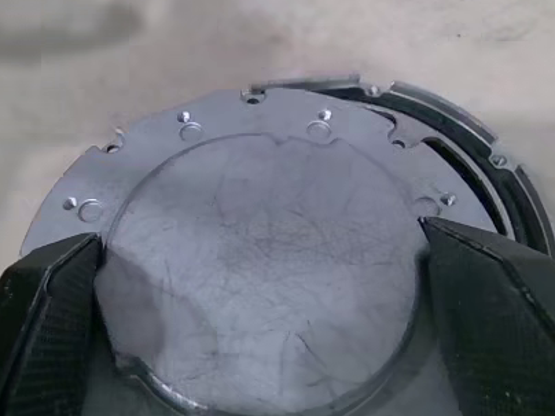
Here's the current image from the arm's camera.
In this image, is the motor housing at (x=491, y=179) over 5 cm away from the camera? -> yep
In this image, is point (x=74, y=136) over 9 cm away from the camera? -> yep
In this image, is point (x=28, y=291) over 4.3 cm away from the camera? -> yep
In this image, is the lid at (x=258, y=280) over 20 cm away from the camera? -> nope
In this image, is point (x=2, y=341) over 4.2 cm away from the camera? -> yep
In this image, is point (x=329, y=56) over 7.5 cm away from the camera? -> yep
